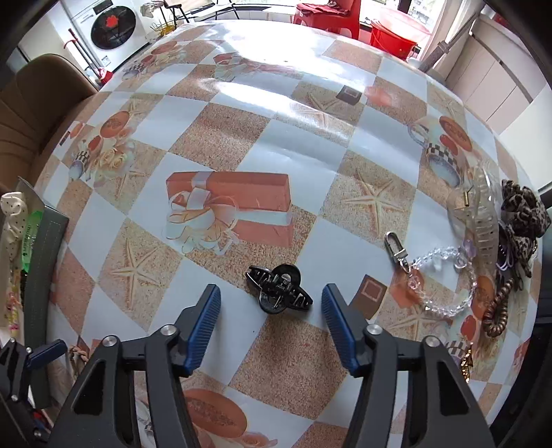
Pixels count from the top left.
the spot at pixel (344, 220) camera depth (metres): 0.14
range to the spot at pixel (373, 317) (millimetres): 120
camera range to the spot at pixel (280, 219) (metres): 0.14
